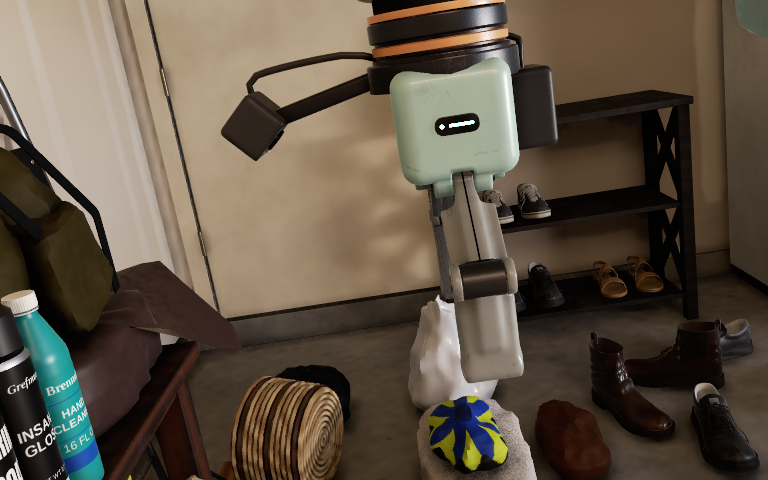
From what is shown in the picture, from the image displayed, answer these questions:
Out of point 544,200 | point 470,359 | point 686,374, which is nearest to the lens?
point 470,359

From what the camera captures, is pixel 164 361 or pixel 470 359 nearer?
pixel 470 359

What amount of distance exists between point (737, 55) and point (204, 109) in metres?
1.945

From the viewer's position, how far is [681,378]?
206.6 cm

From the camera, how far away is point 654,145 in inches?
103.93

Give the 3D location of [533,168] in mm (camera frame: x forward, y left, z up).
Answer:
(2760, -582, 278)

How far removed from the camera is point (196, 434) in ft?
4.009

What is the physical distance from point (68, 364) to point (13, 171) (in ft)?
1.001

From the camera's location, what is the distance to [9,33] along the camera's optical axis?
1.862m

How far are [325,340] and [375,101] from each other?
37.91 inches

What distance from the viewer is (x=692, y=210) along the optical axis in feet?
7.865

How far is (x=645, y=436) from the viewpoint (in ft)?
6.084

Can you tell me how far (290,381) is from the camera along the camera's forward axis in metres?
1.877

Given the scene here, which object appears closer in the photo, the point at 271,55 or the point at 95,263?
the point at 95,263

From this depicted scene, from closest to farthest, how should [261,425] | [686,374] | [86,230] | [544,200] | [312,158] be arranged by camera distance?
[86,230], [261,425], [686,374], [544,200], [312,158]

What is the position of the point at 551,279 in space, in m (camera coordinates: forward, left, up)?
(2.609, -0.616, -0.145)

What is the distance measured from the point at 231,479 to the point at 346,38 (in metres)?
1.598

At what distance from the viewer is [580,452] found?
1.721 m

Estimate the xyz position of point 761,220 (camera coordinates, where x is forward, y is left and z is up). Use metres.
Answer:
(2.520, -1.341, 0.069)

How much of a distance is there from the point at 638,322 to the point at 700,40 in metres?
1.075

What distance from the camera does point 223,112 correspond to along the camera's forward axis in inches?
106.00

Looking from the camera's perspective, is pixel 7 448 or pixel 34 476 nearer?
pixel 7 448

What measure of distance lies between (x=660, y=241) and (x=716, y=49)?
743 millimetres
